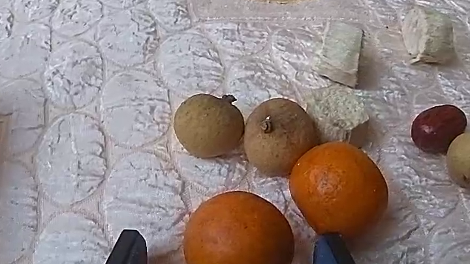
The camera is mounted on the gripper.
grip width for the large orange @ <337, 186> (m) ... 0.029
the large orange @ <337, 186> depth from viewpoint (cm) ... 11.8
